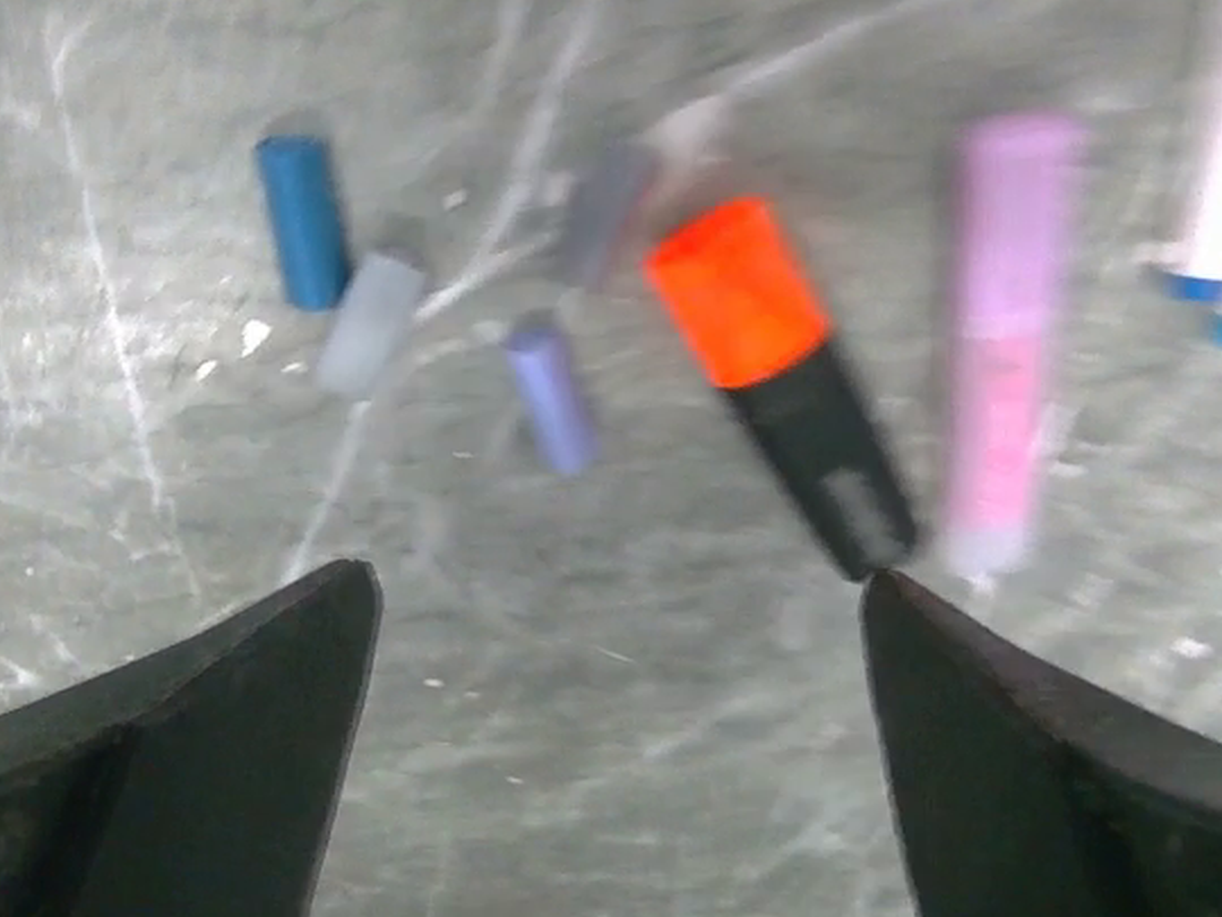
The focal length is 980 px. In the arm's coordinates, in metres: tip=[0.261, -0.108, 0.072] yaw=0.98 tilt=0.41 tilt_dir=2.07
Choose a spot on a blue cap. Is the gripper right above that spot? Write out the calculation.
Blue cap: at (537, 345)
Going straight down, the gripper lands at: (566, 382)
Error right in the image ≈ -0.006 m
Error up in the image ≈ 0.008 m
Image right, in the arm's axes = (cos(yaw), sin(yaw)) = (cos(0.98), sin(0.98)) = (0.557, 0.830)
Image up, in the arm's axes = (-sin(yaw), cos(yaw)) = (-0.830, 0.557)
Move = error right × image right + error up × image up = -0.006 × (0.557, 0.830) + 0.008 × (-0.830, 0.557) = (-0.010, -0.001) m
Goal = tip + move = (0.261, -0.108) + (-0.010, -0.001) = (0.251, -0.109) m
Distance to move = √((-0.010)² + (-0.001)²) = 0.010 m
Lined up (within 0.02 m)? 0.010 < 0.02, so yes
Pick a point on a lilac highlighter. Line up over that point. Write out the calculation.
Lilac highlighter: at (1023, 148)
Going straight down, the gripper lands at: (566, 382)
Error right in the image ≈ 0.090 m
Error up in the image ≈ 0.049 m
Image right, in the arm's axes = (cos(yaw), sin(yaw)) = (cos(0.98), sin(0.98)) = (0.557, 0.830)
Image up, in the arm's axes = (-sin(yaw), cos(yaw)) = (-0.830, 0.557)
Move = error right × image right + error up × image up = 0.090 × (0.557, 0.830) + 0.049 × (-0.830, 0.557) = (0.009, 0.102) m
Goal = tip + move = (0.261, -0.108) + (0.009, 0.102) = (0.270, -0.006) m
Distance to move = √(0.009² + 0.102²) = 0.102 m
Lined up already (within 0.02 m)? 0.102 ≥ 0.02, so no
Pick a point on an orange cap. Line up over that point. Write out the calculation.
Orange cap: at (723, 272)
Going straight down, the gripper lands at: (566, 382)
Error right in the image ≈ 0.031 m
Error up in the image ≈ 0.026 m
Image right, in the arm's axes = (cos(yaw), sin(yaw)) = (cos(0.98), sin(0.98)) = (0.557, 0.830)
Image up, in the arm's axes = (-sin(yaw), cos(yaw)) = (-0.830, 0.557)
Move = error right × image right + error up × image up = 0.031 × (0.557, 0.830) + 0.026 × (-0.830, 0.557) = (-0.004, 0.040) m
Goal = tip + move = (0.261, -0.108) + (-0.004, 0.040) = (0.257, -0.068) m
Distance to move = √((-0.004)² + 0.040²) = 0.040 m
Lined up already (within 0.02 m)? 0.040 ≥ 0.02, so no
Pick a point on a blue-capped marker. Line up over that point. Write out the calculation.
Blue-capped marker: at (290, 155)
Going straight down, the gripper lands at: (566, 382)
Error right in the image ≈ -0.048 m
Error up in the image ≈ 0.050 m
Image right, in the arm's axes = (cos(yaw), sin(yaw)) = (cos(0.98), sin(0.98)) = (0.557, 0.830)
Image up, in the arm's axes = (-sin(yaw), cos(yaw)) = (-0.830, 0.557)
Move = error right × image right + error up × image up = -0.048 × (0.557, 0.830) + 0.050 × (-0.830, 0.557) = (-0.068, -0.012) m
Goal = tip + move = (0.261, -0.108) + (-0.068, -0.012) = (0.193, -0.120) m
Distance to move = √((-0.068)² + (-0.012)²) = 0.069 m
Lined up already (within 0.02 m)? 0.069 ≥ 0.02, so no
